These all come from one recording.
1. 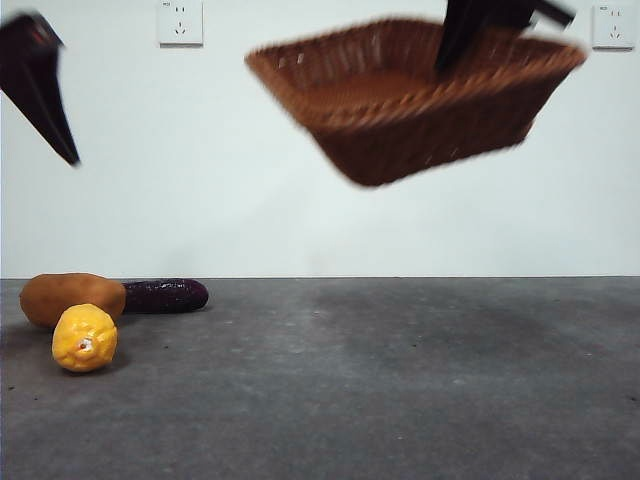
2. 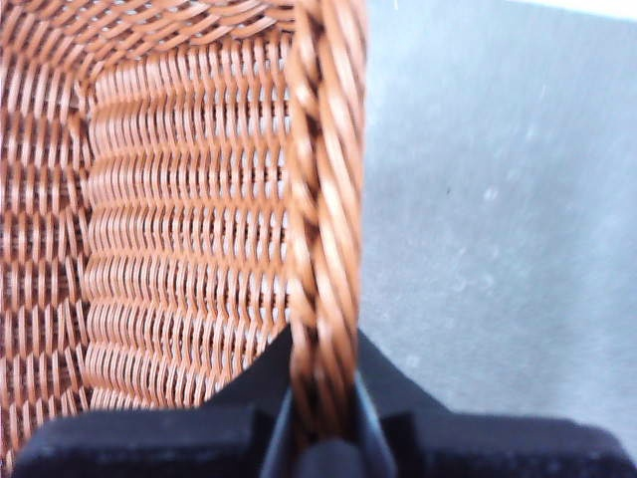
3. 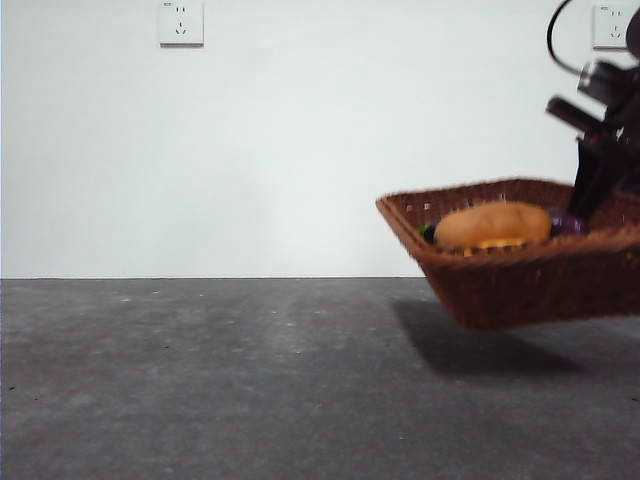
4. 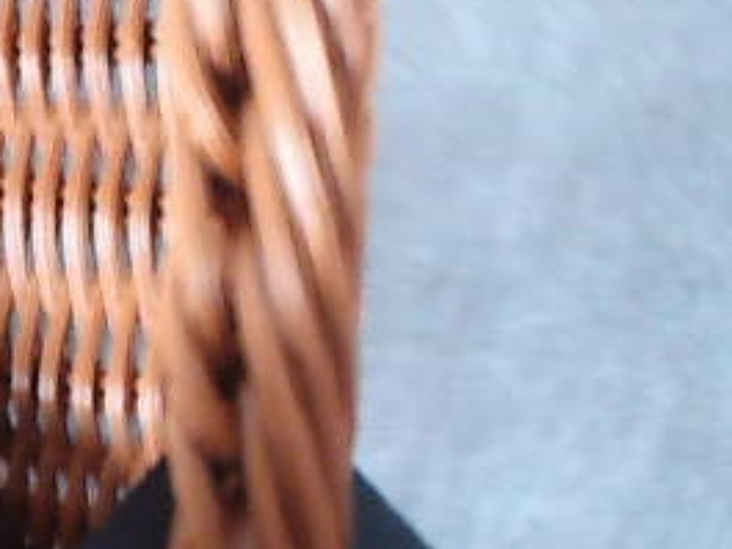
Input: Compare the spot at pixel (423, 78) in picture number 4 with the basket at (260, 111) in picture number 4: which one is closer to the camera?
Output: basket at (260, 111) in picture number 4
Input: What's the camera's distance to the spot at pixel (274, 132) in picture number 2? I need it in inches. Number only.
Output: 7.2
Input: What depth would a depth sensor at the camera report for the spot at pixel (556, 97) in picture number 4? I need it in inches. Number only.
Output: 9.4
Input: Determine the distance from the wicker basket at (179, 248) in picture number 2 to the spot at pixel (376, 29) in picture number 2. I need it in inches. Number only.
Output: 18.2
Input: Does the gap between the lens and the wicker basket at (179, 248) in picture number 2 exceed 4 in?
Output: Yes.
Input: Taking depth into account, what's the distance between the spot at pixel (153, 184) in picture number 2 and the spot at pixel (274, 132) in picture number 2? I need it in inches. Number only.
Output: 2.7
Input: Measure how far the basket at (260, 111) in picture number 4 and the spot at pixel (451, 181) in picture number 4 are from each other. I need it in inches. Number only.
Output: 6.2
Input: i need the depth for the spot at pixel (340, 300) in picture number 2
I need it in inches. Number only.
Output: 3.4
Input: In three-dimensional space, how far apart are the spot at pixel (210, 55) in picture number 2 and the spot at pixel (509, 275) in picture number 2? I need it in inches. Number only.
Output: 12.4
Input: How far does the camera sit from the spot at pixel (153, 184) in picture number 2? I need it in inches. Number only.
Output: 8.3
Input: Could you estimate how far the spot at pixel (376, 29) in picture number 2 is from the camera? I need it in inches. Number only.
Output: 22.0
